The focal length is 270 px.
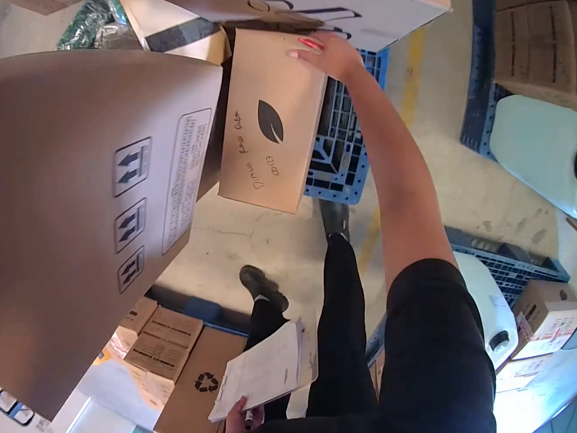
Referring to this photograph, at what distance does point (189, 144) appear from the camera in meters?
0.296

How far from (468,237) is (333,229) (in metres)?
0.584

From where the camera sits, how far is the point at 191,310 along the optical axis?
1285 millimetres

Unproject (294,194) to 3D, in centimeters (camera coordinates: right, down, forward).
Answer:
(1.3, -4.6, 55.8)

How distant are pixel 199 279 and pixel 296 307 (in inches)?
20.29

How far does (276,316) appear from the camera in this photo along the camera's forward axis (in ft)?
3.424

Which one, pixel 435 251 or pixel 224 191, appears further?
pixel 224 191

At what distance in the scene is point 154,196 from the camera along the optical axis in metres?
0.259

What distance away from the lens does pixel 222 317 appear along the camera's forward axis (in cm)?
128.1

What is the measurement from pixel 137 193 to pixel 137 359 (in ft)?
3.347

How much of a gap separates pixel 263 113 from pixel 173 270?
108.0 cm

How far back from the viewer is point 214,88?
0.303m

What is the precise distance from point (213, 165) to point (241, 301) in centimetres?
87.0

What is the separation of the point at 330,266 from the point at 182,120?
669mm

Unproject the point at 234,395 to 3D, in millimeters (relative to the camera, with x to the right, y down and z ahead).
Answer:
(-118, 446, 549)

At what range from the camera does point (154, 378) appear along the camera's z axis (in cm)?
85.5

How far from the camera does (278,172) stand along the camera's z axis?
0.544 meters

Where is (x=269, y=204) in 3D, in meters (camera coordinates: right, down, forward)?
(-0.041, -0.025, 0.580)

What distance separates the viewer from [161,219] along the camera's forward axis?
0.976ft
